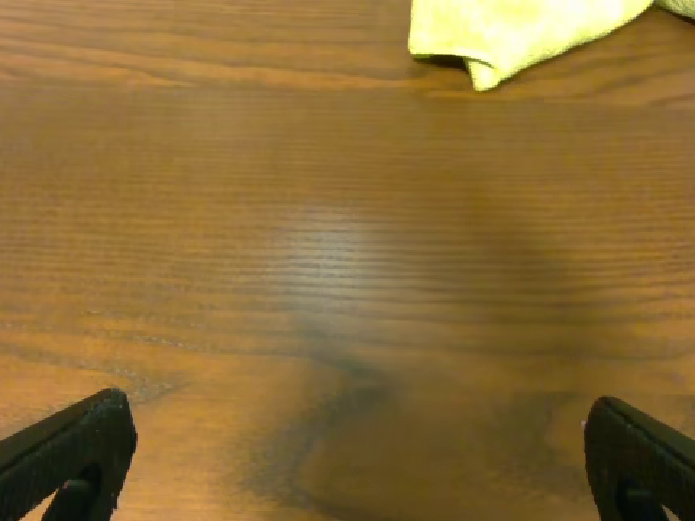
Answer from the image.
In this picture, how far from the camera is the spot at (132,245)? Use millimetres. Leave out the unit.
221
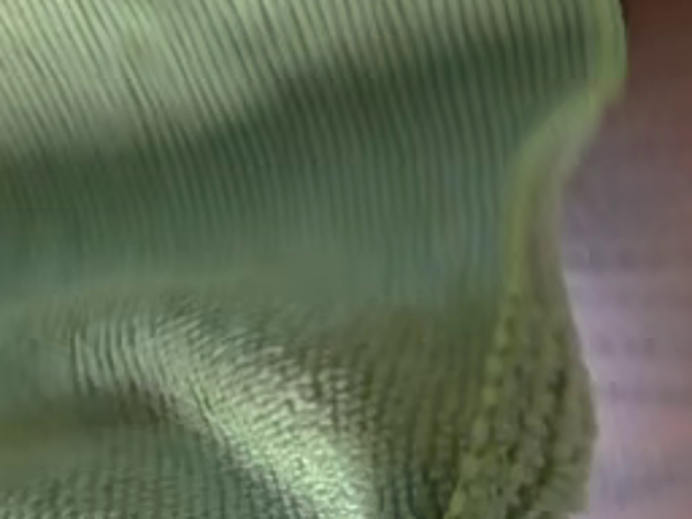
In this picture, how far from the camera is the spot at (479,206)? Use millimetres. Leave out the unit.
115
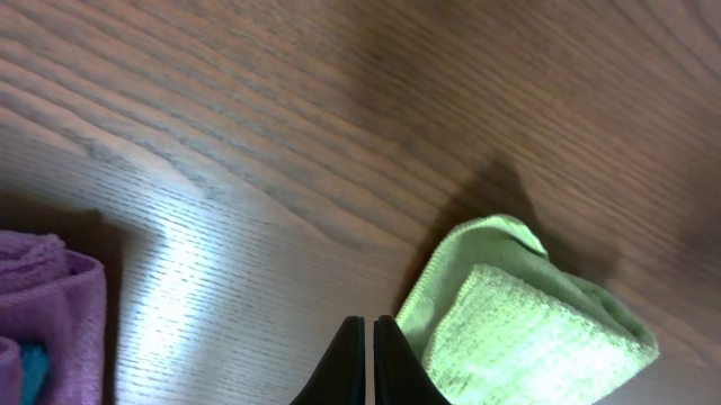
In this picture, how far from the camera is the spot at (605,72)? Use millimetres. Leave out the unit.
232
